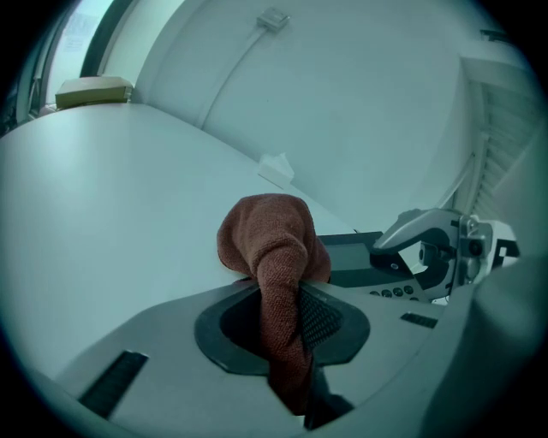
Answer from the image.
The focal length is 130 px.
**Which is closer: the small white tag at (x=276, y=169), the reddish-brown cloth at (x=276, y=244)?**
the reddish-brown cloth

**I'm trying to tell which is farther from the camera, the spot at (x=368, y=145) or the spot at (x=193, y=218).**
the spot at (x=368, y=145)

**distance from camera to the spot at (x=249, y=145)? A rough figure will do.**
456 mm

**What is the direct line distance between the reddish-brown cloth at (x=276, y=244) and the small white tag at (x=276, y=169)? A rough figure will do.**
299 mm

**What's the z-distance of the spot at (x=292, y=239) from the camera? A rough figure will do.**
97 mm

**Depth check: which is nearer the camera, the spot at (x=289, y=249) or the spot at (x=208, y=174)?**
the spot at (x=289, y=249)

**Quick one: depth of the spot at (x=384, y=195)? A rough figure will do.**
632 mm

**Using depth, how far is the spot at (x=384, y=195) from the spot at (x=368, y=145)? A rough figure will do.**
349 mm

